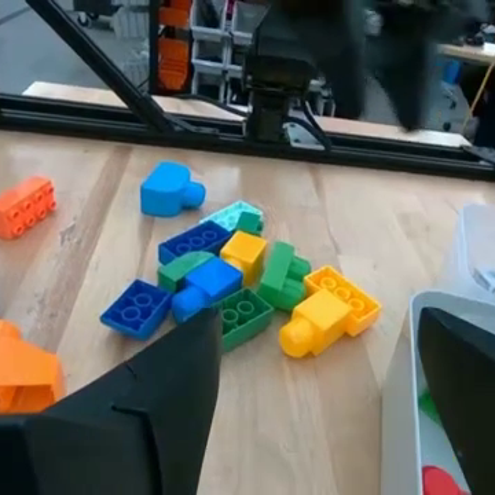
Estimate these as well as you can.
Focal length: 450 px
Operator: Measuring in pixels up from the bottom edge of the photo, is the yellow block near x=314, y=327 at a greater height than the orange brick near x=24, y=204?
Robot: No
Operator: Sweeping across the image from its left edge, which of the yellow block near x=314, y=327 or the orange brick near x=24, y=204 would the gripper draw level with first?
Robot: The orange brick
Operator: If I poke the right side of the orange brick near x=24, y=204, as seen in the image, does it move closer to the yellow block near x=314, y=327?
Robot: No
